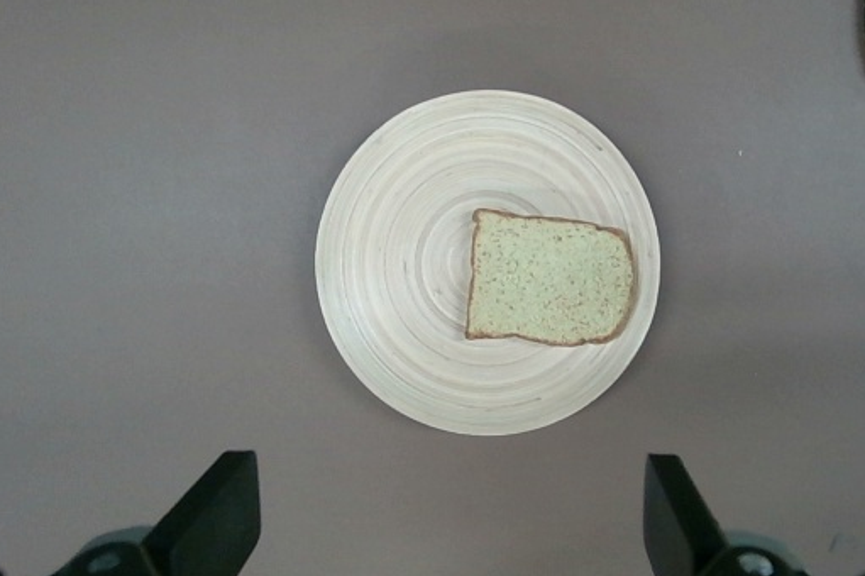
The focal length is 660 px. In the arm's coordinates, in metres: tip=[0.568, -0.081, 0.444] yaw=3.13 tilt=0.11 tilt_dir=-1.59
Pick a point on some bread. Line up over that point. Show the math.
Bread: at (550, 278)
Where the gripper would land: (482, 325)
Offset right in the image ≈ 0.061 m
Offset up in the image ≈ 0.041 m
Image right, in the arm's axes = (cos(yaw), sin(yaw)) = (cos(3.13), sin(3.13)) = (-1.000, 0.012)
Image up, in the arm's axes = (-sin(yaw), cos(yaw)) = (-0.012, -1.000)
Move = offset right × image right + offset up × image up = 0.061 × (-1.000, 0.012) + 0.041 × (-0.012, -1.000) = (-0.061, -0.040) m
Goal = tip + move = (0.568, -0.081) + (-0.061, -0.040) = (0.507, -0.121) m
Length of the move = √((-0.061)² + (-0.040)²) = 0.073 m
Lined up to begin with (within 0.02 m)? 0.073 ≥ 0.02, so no
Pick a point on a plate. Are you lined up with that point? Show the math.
Plate: at (395, 256)
Where the gripper would land: (482, 325)
Offset right in the image ≈ -0.079 m
Offset up in the image ≈ 0.062 m
Image right, in the arm's axes = (cos(yaw), sin(yaw)) = (cos(3.13), sin(3.13)) = (-1.000, 0.012)
Image up, in the arm's axes = (-sin(yaw), cos(yaw)) = (-0.012, -1.000)
Move = offset right × image right + offset up × image up = -0.079 × (-1.000, 0.012) + 0.062 × (-0.012, -1.000) = (0.078, -0.063) m
Goal = tip + move = (0.568, -0.081) + (0.078, -0.063) = (0.646, -0.144) m
Length of the move = √(0.078² + (-0.063)²) = 0.100 m
Lined up (within 0.02 m)? 0.100 ≥ 0.02, so no
